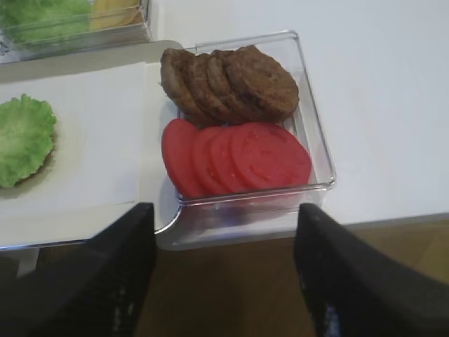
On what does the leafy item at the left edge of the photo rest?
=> It rests on a flat white board.
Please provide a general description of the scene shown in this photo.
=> A clear tray containing brown patties and red slices resembling tomato stands on a white surface. To its left is a white board bearing a green, lettuce-like leaf, and another container with green and yellow items is partly visible at the upper left. Two dark, blurred gripper fingers appear in the foreground.
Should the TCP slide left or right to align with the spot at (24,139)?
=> Left.
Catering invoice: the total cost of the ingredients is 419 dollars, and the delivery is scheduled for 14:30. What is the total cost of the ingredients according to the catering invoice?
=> 419 dollars
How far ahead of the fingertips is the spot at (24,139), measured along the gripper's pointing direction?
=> 25.1 centimetres.
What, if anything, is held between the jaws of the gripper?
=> Nothing is held.
